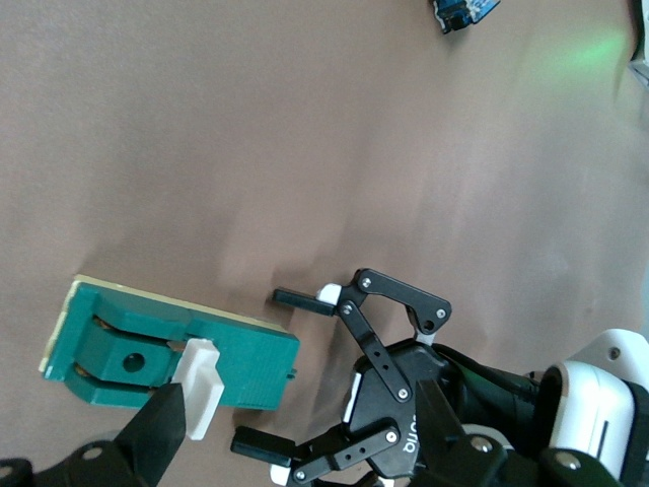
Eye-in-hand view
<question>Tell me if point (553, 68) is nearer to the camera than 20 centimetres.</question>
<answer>no</answer>
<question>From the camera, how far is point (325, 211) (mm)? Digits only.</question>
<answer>264</answer>
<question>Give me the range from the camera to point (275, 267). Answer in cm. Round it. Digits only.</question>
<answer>25</answer>
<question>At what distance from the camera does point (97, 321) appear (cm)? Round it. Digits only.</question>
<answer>17</answer>
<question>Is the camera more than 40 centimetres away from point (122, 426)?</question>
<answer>no</answer>
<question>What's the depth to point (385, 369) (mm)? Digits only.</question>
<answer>228</answer>
